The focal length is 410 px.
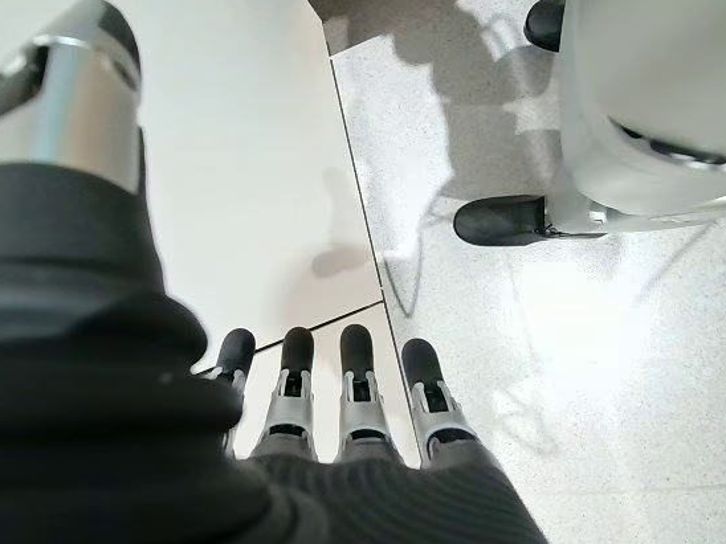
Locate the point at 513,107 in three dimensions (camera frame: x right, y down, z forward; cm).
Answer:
(20.0, -22.3, 58.9)

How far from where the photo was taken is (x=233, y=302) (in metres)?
0.240

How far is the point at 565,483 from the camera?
0.549 m

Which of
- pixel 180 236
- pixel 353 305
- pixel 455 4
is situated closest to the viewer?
pixel 180 236

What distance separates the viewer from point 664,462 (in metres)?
0.531

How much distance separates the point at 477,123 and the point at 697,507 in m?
0.518

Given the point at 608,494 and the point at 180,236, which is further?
the point at 608,494

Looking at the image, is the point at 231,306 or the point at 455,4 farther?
the point at 455,4

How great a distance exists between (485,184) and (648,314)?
0.245 m

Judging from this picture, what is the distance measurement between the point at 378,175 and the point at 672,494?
0.516 metres

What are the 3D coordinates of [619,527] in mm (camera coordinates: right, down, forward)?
(291, 295, 536)

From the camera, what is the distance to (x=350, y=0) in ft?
2.090

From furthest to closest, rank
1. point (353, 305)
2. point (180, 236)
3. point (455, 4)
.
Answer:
point (455, 4), point (353, 305), point (180, 236)

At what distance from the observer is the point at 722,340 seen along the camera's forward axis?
0.540m

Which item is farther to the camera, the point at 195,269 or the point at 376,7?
the point at 376,7

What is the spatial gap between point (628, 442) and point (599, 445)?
0.030 metres

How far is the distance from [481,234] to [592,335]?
0.177 metres

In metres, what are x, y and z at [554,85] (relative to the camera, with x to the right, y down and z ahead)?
(0.248, -0.247, 0.581)

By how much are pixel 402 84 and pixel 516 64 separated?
0.151 meters

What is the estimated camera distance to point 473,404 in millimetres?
576

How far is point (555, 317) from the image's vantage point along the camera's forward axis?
56.5 cm

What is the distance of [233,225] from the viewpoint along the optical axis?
256mm

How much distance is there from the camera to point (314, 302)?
350 mm
